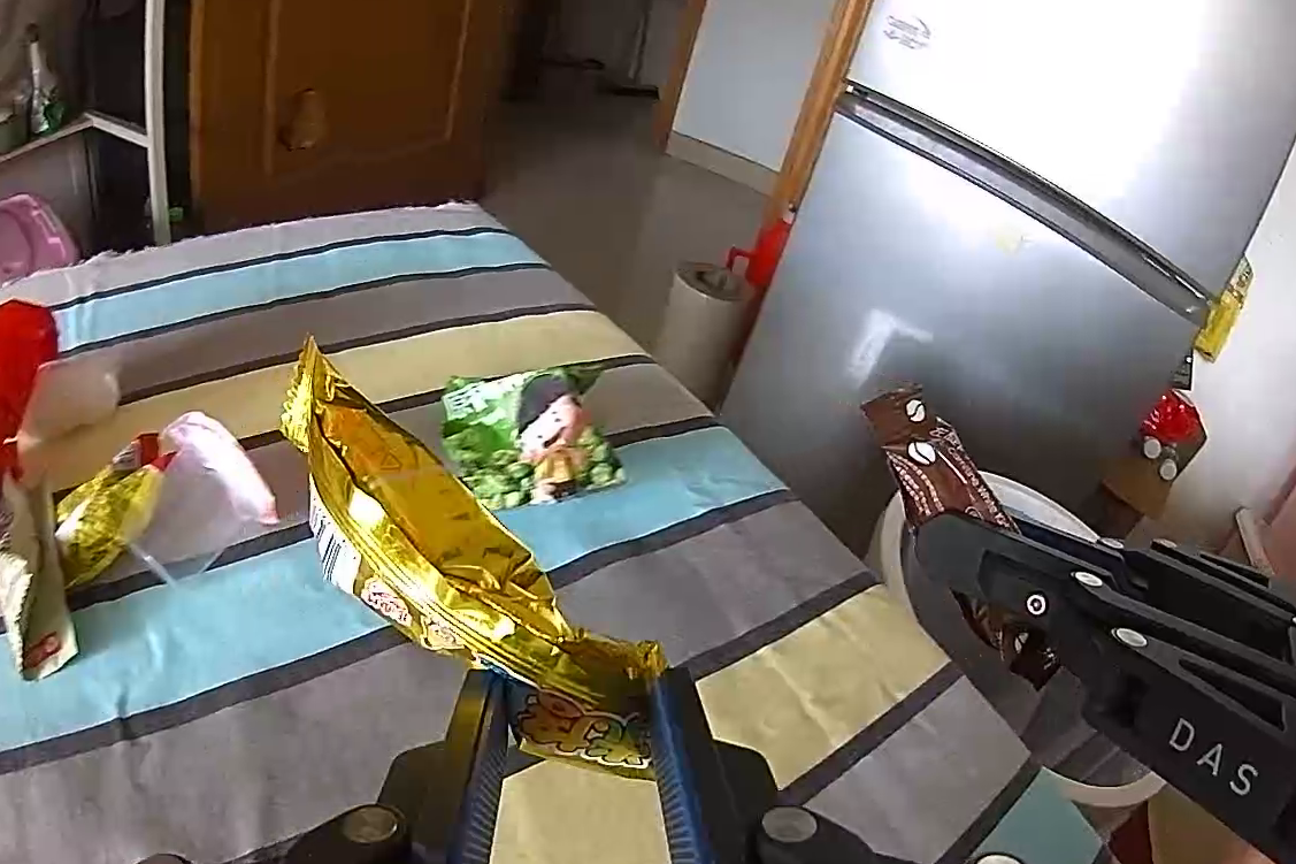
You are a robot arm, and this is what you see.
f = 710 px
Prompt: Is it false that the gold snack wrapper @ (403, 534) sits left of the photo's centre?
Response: no

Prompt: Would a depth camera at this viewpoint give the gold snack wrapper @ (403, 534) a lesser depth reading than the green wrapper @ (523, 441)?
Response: yes

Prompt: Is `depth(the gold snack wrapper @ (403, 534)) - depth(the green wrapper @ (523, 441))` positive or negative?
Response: negative

